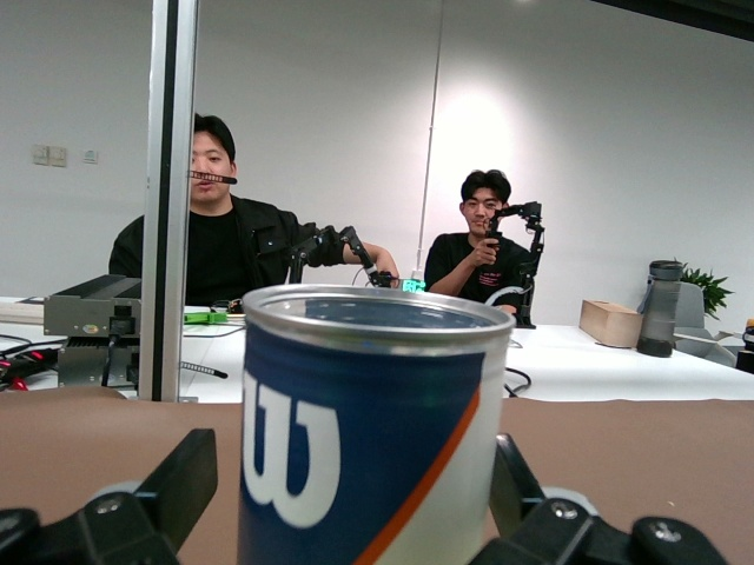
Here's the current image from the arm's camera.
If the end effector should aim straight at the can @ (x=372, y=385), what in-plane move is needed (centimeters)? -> right: 0.9 cm, then up: 4.6 cm
